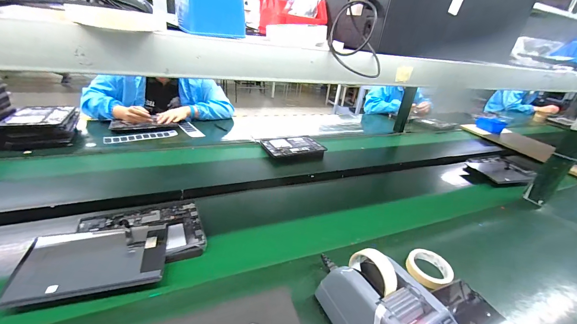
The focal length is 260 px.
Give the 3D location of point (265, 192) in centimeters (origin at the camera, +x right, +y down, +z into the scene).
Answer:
(-7.8, 10.3, 86.1)

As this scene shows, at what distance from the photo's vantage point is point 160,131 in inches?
44.39

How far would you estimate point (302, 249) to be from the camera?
632 millimetres

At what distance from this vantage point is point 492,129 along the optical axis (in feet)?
5.609

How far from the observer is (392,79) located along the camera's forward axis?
45.2 cm

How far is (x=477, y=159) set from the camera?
1228 millimetres

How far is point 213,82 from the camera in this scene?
4.496 feet

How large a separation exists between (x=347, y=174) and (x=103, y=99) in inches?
43.24

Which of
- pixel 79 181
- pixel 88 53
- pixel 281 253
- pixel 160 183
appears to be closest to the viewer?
pixel 88 53

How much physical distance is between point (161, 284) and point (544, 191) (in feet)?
4.118

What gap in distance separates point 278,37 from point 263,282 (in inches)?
20.07

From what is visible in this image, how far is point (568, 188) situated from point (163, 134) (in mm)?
1920

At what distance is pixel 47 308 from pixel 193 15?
0.543 meters

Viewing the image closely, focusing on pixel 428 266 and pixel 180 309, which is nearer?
pixel 180 309

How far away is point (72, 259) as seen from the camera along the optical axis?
49.7 cm

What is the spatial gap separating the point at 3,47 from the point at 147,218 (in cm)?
47.1

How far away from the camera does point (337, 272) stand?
46.0 cm

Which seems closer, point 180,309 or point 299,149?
point 180,309

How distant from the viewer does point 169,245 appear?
1.852ft

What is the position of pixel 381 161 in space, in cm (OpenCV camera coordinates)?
(60.4, -0.4, 166.0)

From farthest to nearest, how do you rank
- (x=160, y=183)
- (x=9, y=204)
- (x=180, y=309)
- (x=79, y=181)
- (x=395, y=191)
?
(x=395, y=191) → (x=160, y=183) → (x=79, y=181) → (x=9, y=204) → (x=180, y=309)

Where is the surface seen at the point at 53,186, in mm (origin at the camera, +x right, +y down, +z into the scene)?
(-758, 80, 827)

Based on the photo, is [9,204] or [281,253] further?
[9,204]
